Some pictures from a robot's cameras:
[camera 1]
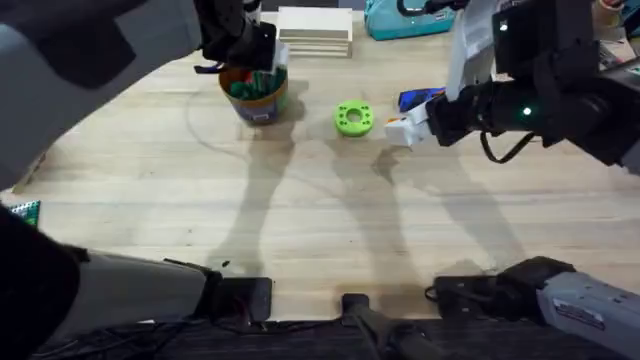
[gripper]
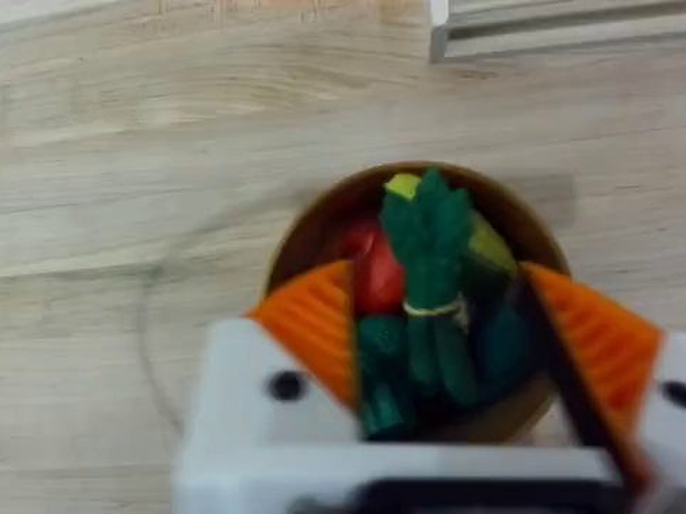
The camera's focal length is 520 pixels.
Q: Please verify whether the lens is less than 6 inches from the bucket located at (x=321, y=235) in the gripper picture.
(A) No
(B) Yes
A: A
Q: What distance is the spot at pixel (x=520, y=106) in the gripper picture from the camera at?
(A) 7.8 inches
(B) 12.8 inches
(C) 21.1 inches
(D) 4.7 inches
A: B
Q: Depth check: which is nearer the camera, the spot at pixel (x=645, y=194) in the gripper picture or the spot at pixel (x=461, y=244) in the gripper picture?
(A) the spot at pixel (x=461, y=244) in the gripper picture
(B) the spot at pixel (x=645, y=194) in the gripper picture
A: A
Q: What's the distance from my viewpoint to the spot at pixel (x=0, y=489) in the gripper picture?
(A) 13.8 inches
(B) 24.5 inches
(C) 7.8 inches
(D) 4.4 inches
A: A
